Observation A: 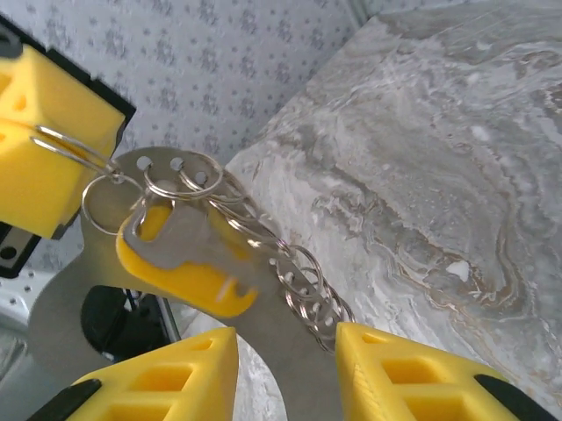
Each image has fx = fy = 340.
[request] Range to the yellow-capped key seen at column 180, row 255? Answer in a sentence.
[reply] In camera coordinates, the yellow-capped key seen at column 180, row 255 has a depth of 110 mm.
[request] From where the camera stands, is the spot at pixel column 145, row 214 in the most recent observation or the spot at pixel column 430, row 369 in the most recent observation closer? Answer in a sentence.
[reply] The nearer to the camera, of the spot at pixel column 145, row 214 in the most recent observation and the spot at pixel column 430, row 369 in the most recent observation, is the spot at pixel column 430, row 369 in the most recent observation.
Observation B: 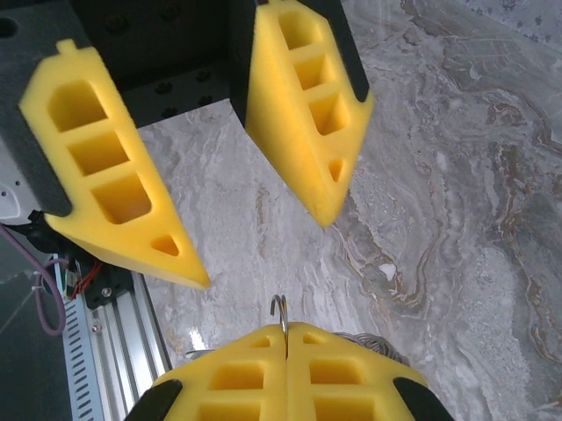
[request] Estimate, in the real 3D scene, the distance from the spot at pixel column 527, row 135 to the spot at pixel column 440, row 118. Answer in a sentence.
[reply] Measured in 3D, the distance from the spot at pixel column 527, row 135 to the spot at pixel column 440, row 118 is 115 mm.
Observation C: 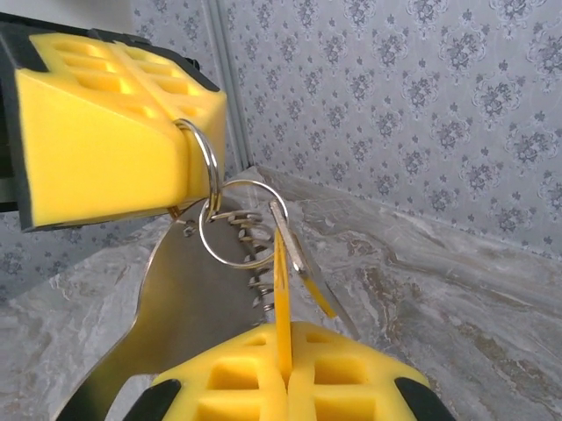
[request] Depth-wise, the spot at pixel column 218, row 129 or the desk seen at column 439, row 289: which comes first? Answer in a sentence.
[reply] Of the spot at pixel column 218, row 129 and the desk seen at column 439, row 289, the shallower in depth is the spot at pixel column 218, row 129.
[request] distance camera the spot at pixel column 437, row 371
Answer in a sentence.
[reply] The spot at pixel column 437, row 371 is at a depth of 405 mm.
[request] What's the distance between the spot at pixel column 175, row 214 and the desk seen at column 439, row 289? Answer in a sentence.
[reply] The 3D distance between the spot at pixel column 175, row 214 and the desk seen at column 439, row 289 comes to 514 mm.
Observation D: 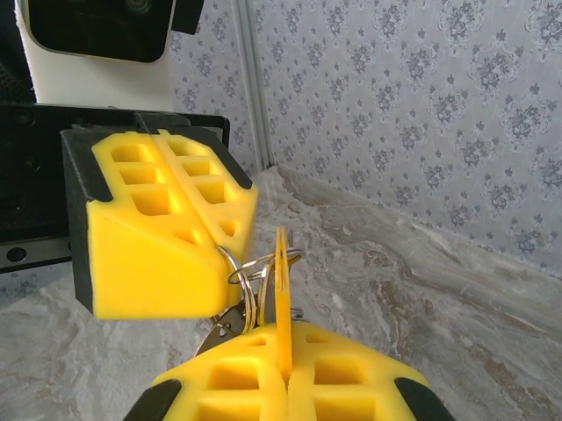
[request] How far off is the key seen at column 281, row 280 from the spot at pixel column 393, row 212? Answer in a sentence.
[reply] In the real scene, the spot at pixel column 393, row 212 and the key seen at column 281, row 280 are separated by 689 mm, point to point.
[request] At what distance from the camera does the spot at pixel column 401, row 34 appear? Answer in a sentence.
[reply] Relative to the camera, the spot at pixel column 401, row 34 sits at a depth of 568 mm.
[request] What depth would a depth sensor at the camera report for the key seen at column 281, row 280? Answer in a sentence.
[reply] The camera's distance to the key seen at column 281, row 280 comes out to 80 mm.
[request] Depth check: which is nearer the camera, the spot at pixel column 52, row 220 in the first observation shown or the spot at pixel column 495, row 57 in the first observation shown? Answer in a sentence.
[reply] Measured from the camera, the closer of the spot at pixel column 52, row 220 in the first observation shown and the spot at pixel column 495, row 57 in the first observation shown is the spot at pixel column 52, row 220 in the first observation shown.
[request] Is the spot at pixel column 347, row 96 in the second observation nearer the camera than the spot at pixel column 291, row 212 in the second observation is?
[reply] Yes
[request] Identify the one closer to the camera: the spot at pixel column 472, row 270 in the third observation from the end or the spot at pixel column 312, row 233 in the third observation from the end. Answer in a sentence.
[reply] Weighing the spot at pixel column 472, row 270 in the third observation from the end against the spot at pixel column 312, row 233 in the third observation from the end for camera distance, the nearer is the spot at pixel column 472, row 270 in the third observation from the end.
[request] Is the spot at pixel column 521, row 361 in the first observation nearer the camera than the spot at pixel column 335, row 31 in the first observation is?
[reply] Yes
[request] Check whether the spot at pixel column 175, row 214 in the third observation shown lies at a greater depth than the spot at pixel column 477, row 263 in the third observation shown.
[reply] No
